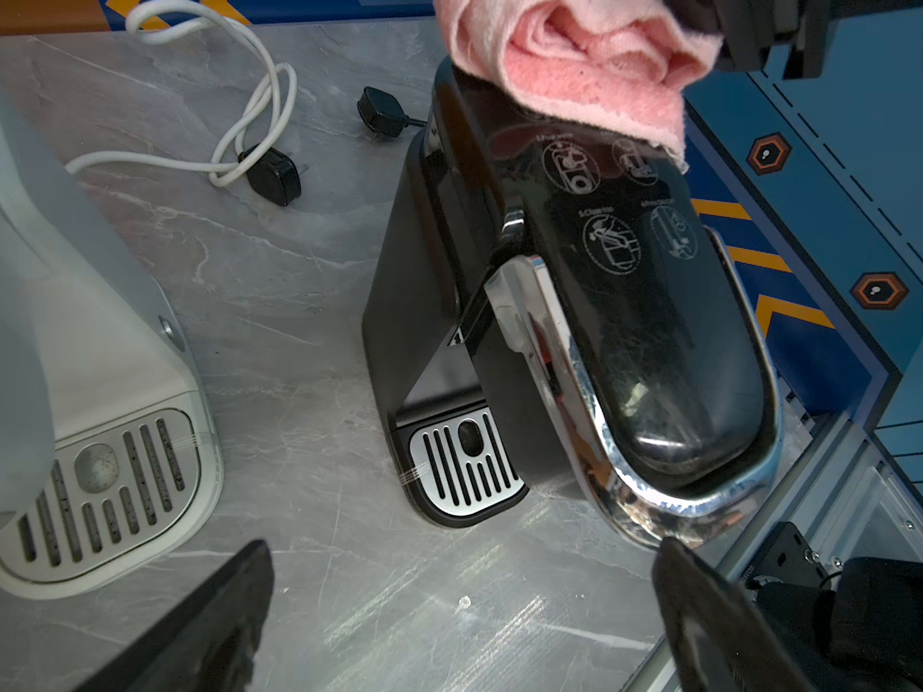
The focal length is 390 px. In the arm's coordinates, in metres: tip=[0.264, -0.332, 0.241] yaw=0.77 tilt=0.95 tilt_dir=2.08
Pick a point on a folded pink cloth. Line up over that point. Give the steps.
Folded pink cloth: at (577, 65)
Spot straight below the gripper: (363, 543)
Error right in the image ~ 0.032 m
Error up in the image ~ 0.153 m
Image right, in the arm's axes = (cos(yaw), sin(yaw)) = (cos(0.77), sin(0.77)) = (0.718, 0.696)
Image up, in the arm's axes = (-sin(yaw), cos(yaw)) = (-0.696, 0.718)
Move = error right * image right + error up * image up = 0.032 * (0.718, 0.696) + 0.153 * (-0.696, 0.718) = (-0.084, 0.132) m
Target = tip + move = (0.264, -0.332) + (-0.084, 0.132) = (0.180, -0.200) m
Distance to move = sqrt((-0.084)**2 + 0.132**2) = 0.156 m
Lined up to begin with (within 0.02 m)? 0.156 >= 0.02, so no
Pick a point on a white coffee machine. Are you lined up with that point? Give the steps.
White coffee machine: at (63, 358)
Spot straight below the gripper: (363, 543)
Error right in the image ~ -0.162 m
Error up in the image ~ 0.077 m
Image right, in the arm's axes = (cos(yaw), sin(yaw)) = (cos(0.77), sin(0.77)) = (0.718, 0.696)
Image up, in the arm's axes = (-sin(yaw), cos(yaw)) = (-0.696, 0.718)
Move = error right * image right + error up * image up = -0.162 * (0.718, 0.696) + 0.077 * (-0.696, 0.718) = (-0.170, -0.057) m
Target = tip + move = (0.264, -0.332) + (-0.170, -0.057) = (0.094, -0.389) m
Distance to move = sqrt((-0.170)**2 + (-0.057)**2) = 0.179 m
Lined up (within 0.02 m)? 0.179 >= 0.02, so no
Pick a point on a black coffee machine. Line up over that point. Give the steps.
Black coffee machine: at (644, 335)
Spot straight below the gripper: (363, 543)
Error right in the image ~ 0.055 m
Error up in the image ~ 0.060 m
Image right, in the arm's axes = (cos(yaw), sin(yaw)) = (cos(0.77), sin(0.77)) = (0.718, 0.696)
Image up, in the arm's axes = (-sin(yaw), cos(yaw)) = (-0.696, 0.718)
Move = error right * image right + error up * image up = 0.055 * (0.718, 0.696) + 0.060 * (-0.696, 0.718) = (-0.002, 0.081) m
Target = tip + move = (0.264, -0.332) + (-0.002, 0.081) = (0.262, -0.251) m
Distance to move = sqrt((-0.002)**2 + 0.081**2) = 0.081 m
Lined up to begin with (within 0.02 m)? 0.081 >= 0.02, so no
